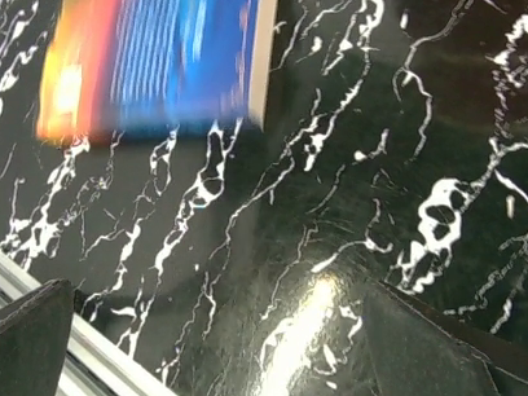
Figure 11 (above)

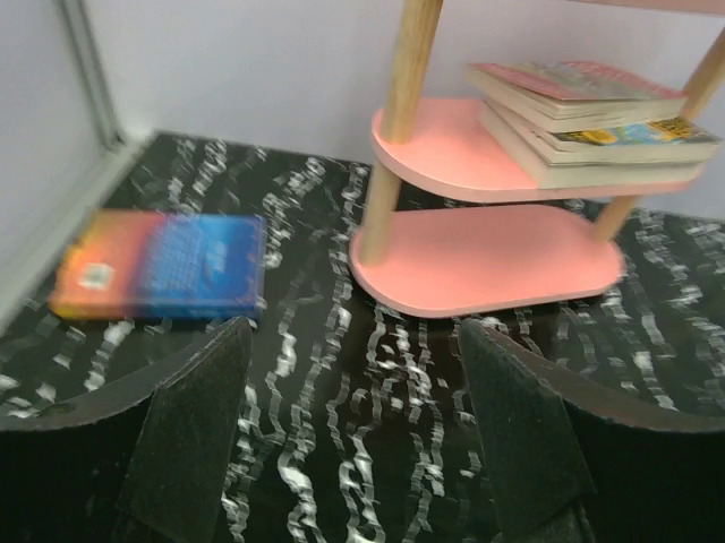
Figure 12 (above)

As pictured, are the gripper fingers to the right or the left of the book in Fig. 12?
right
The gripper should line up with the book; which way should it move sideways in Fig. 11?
left
